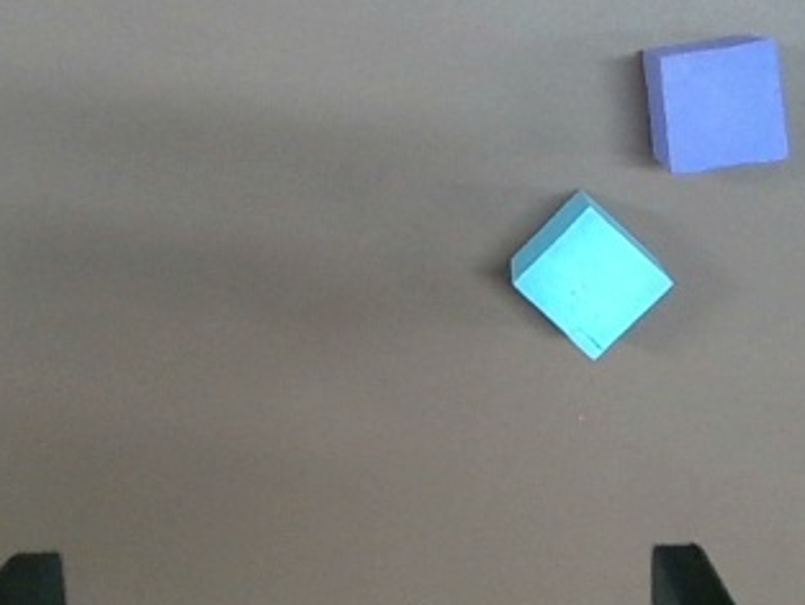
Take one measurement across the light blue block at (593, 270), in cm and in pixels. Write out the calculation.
Real span ≈ 5.9 cm
Edge pixels: (548, 316), (628, 236)
Span in the image = √((628 − 548)² + (316 − 236)²) = 113 px
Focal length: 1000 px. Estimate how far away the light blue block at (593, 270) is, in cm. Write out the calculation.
Depth = focal length × real span / span in the image = 1000 × 5.9 / 113 = 52.2 cm
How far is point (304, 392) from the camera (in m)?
0.60
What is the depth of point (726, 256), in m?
0.57
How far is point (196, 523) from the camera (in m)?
0.62
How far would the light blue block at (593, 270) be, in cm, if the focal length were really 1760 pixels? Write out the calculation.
Depth = focal length × real span / span in the image = 1760 × 5.9 / 113 = 91.9 cm
